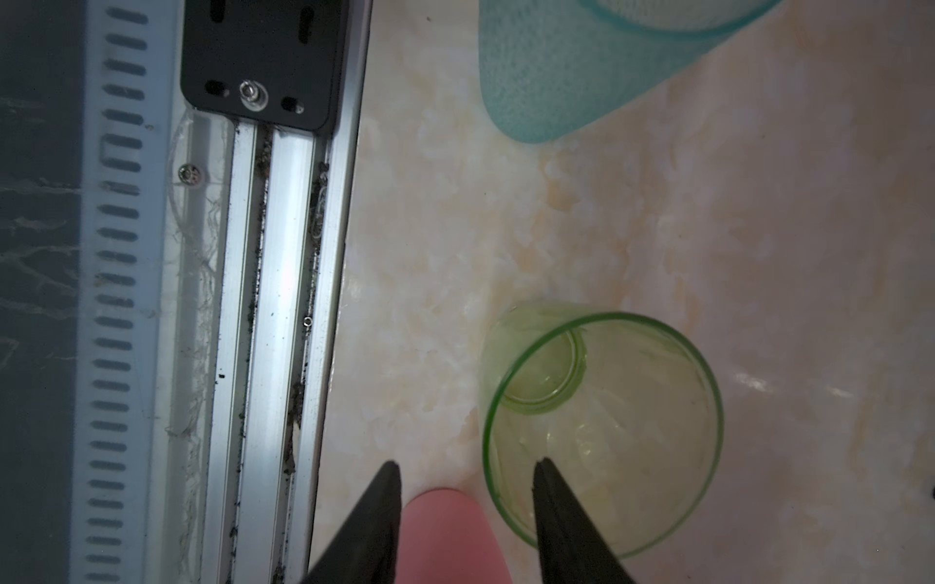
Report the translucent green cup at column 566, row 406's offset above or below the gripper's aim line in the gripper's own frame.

down: 2.5 in

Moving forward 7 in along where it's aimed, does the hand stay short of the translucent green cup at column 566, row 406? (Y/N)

N

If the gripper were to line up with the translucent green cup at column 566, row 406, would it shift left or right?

right

